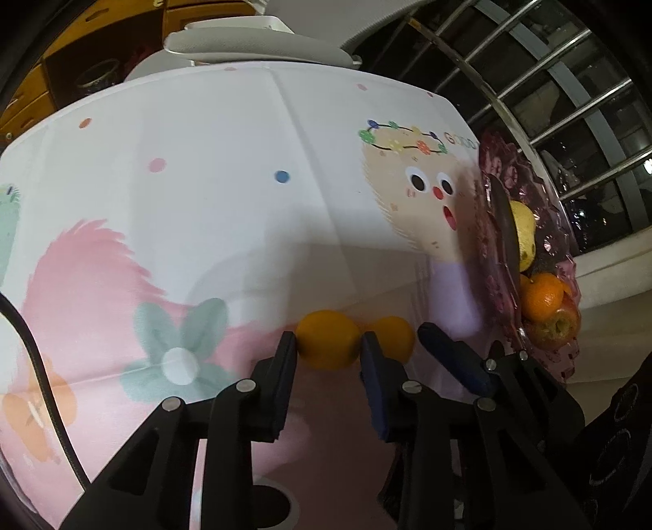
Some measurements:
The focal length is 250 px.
[request] Say which is nearer to the lens: pixel x=484, y=252 or pixel x=150, y=250. Tell me briefly.
[reply] Should be pixel x=150, y=250.
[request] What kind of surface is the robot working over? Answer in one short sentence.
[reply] It is a table covered with a white and pink cloth printed with cartoon characters.
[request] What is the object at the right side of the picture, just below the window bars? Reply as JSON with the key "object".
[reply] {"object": "fruit bowl"}
[request] What distance separates the table at pixel x=228, y=171 from the camera? Tell me briefly.
[reply] Its depth is about 14.8cm.
[request] Let me check the distance from pixel x=186, y=413 to pixel x=504, y=297. Tell me briefly.
[reply] Somewhere around 18.0cm.
[request] How much farther into the scene does pixel x=504, y=297 lie than pixel x=186, y=413? Tell me briefly.
[reply] I'd say 6.7cm.
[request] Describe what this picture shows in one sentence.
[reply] A black gripper reaches toward two round orange-yellow objects on a table with a cartoon-patterned cover, with a bowl of fruit off to the side and a barred window behind it.
